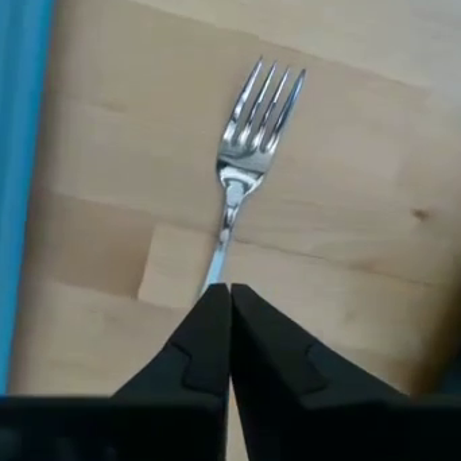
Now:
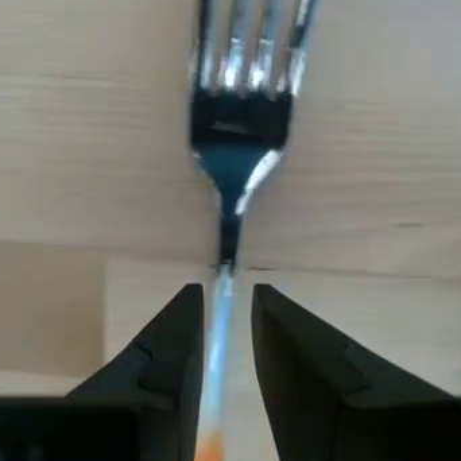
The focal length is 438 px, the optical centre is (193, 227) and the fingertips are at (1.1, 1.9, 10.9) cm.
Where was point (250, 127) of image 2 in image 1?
[248, 165]
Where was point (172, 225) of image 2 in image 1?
[196, 208]
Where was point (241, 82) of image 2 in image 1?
[248, 141]
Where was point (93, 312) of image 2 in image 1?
[140, 254]
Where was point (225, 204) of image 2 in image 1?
[227, 203]
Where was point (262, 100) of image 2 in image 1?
[257, 151]
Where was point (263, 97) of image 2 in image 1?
[258, 150]
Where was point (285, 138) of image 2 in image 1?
[265, 173]
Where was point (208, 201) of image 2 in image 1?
[218, 197]
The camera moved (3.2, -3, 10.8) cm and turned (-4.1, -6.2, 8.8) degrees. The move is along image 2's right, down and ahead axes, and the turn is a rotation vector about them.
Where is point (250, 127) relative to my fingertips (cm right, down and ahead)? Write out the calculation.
In image 1: (248, 165)
Lens distortion: small
With the camera's turn undone = (248, 165) rotated by (4.1, 6.2, -8.8) degrees = (285, 120)
Disparity in x = 285 - 250 = 35 px
Pixels from centre = 285 - 193 = 92 px
Depth = (focal length * move right - pixels from centre * move ahead) / disparity = (438 * 3.2 - 92 * 10.8) / 35 = (1401.6 - 993.6) / 35 = 408 / 35 = 11.7 cm
Right of the camera = (x - centre x) * depth / focal length = (250 - 193) * 11.7 / 438 = 1.5 cm
Down from the camera = (y - centre y) * depth / focal length = (127 - 227) * 11.7 / 438 = -2.7 cm
From the fingertips = (right, down, depth) - fingertips = (1.5, -2.7, 11.7) - (1.1, 1.9, 10.9) = (0.4, -4.6, 0.8) cm
If I closed now, would that point be between the fingertips? no
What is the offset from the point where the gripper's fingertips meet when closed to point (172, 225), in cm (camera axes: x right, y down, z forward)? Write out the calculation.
In image 1: (196, 208)
Lens distortion: small
With the camera's turn undone = (196, 208) rotated by (4.1, 6.2, -8.8) degrees = (238, 172)
Disparity in x = 238 - 172 = 66 px
Pixels from centre = 238 - 193 = 45 px
Depth = (focal length * move right - pixels from centre * move ahead) / disparity = (438 * 3.2 - 45 * 10.8) / 66 = (1401.6 - 486) / 66 = 915.6 / 66 = 13.9 cm
Right of the camera = (x - centre x) * depth / focal length = (172 - 193) * 13.9 / 438 = -0.7 cm
Down from the camera = (y - centre y) * depth / focal length = (225 - 227) * 13.9 / 438 = -0.1 cm
From the fingertips = (right, down, depth) - fingertips = (-0.7, -0.1, 13.9) - (1.1, 1.9, 10.9) = (-1.8, -2.0, 3.0) cm
If I closed now, would that point be between the fingertips? no
